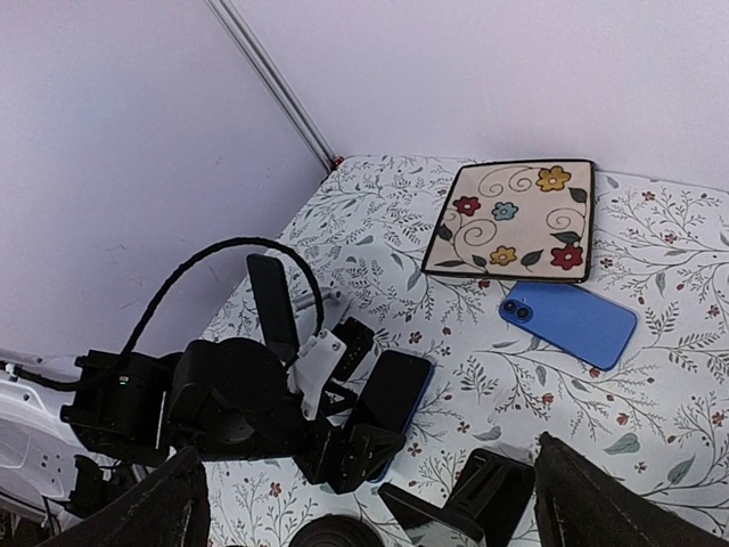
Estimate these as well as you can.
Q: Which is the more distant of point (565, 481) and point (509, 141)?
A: Looks like point (509, 141).
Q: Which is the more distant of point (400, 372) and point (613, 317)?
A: Looks like point (400, 372).
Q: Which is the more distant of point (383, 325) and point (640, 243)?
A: Looks like point (383, 325).
